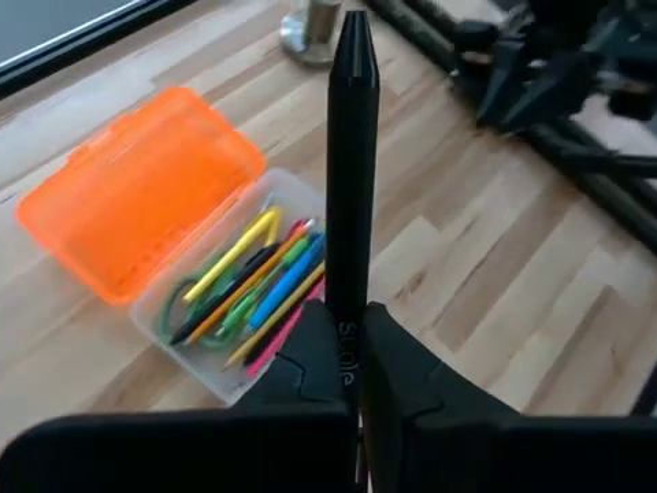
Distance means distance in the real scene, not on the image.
Distance (the point at 132,207, the point at 351,47)	42 cm
the point at 132,207 vs the point at 544,129 nearer	the point at 132,207
distance camera to the point at 351,47	8 cm
range to the point at 434,200	55 cm
the point at 245,273 → the point at 434,200 length	26 cm
measured distance the point at 4,196 to the point at 544,129	65 cm
distance camera to the point at 75,178	42 cm
